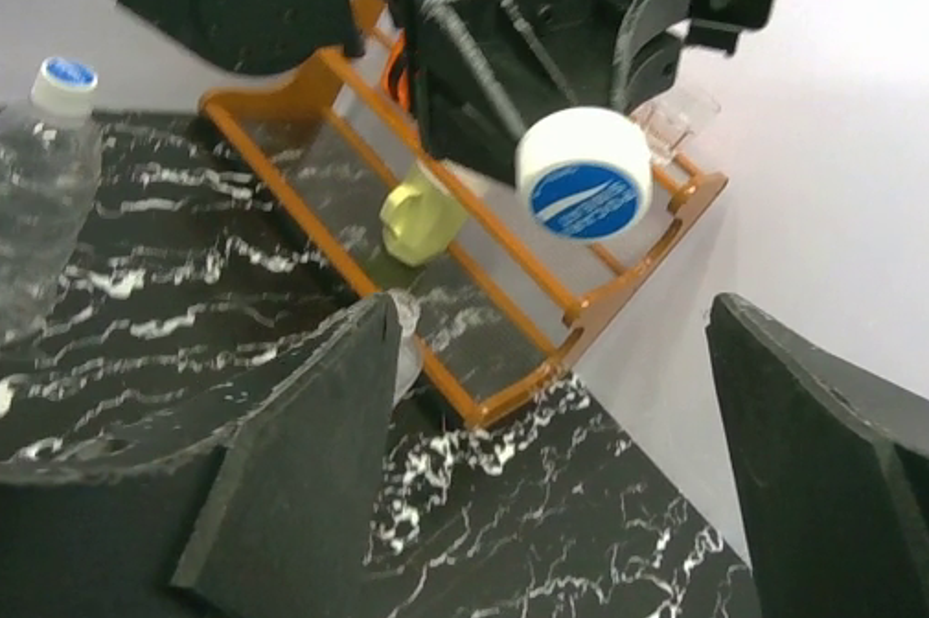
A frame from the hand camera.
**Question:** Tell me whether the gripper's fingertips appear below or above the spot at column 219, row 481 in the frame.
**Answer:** above

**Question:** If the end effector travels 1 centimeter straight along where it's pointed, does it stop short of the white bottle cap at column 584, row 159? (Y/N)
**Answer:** Y

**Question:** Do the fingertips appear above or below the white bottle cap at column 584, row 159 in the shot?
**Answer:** below

